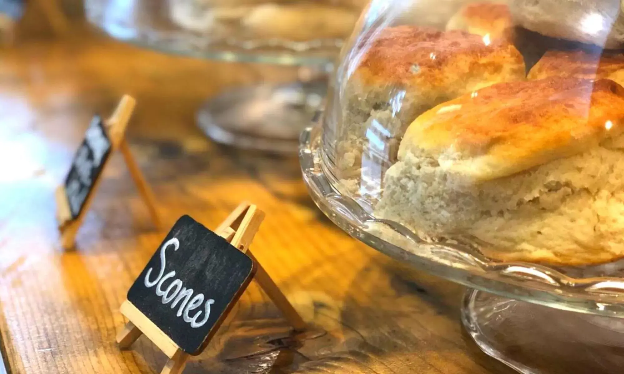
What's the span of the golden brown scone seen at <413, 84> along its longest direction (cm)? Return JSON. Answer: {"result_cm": 9.9}
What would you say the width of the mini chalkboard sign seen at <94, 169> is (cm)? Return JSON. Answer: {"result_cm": 5.9}
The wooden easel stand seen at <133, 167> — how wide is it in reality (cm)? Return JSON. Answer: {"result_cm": 6.8}
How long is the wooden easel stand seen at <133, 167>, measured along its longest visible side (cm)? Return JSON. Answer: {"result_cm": 10.5}
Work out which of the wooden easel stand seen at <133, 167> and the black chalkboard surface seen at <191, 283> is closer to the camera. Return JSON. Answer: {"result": "black chalkboard surface"}
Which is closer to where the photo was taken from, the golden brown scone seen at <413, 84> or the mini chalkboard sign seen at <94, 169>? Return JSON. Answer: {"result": "golden brown scone"}
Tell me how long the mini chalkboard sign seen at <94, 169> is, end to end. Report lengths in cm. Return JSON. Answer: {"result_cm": 10.5}
